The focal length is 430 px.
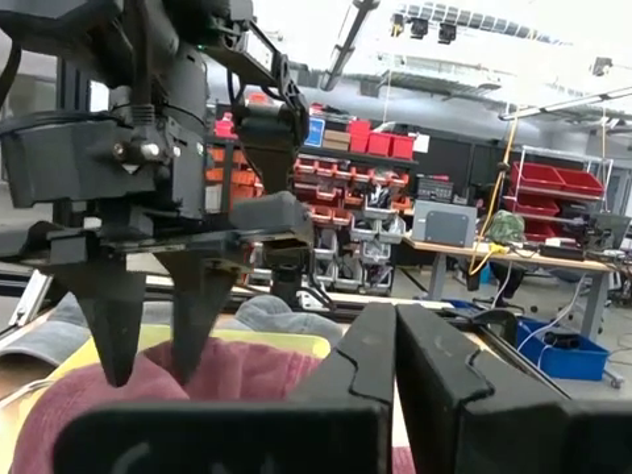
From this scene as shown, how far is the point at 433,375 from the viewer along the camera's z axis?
6.9 centimetres

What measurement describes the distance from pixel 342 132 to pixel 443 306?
1.537m

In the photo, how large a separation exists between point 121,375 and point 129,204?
0.307 feet

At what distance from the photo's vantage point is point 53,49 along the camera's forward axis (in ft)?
0.677

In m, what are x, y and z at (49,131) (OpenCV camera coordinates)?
(-0.111, -0.044, 0.186)

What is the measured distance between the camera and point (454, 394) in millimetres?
60

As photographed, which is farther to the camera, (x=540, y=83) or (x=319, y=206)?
(x=540, y=83)

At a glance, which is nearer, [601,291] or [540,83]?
[601,291]

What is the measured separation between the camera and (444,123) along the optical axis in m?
4.579

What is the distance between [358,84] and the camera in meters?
4.666

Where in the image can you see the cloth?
[100, 382]

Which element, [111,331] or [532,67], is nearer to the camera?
[111,331]

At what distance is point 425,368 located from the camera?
0.239 ft

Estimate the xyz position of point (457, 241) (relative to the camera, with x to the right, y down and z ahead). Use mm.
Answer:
(760, 25, 2216)

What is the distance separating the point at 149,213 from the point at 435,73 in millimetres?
4790

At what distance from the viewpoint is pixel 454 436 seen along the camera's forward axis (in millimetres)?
60

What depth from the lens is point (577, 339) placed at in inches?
97.80

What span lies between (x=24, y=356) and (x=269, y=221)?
0.477 meters
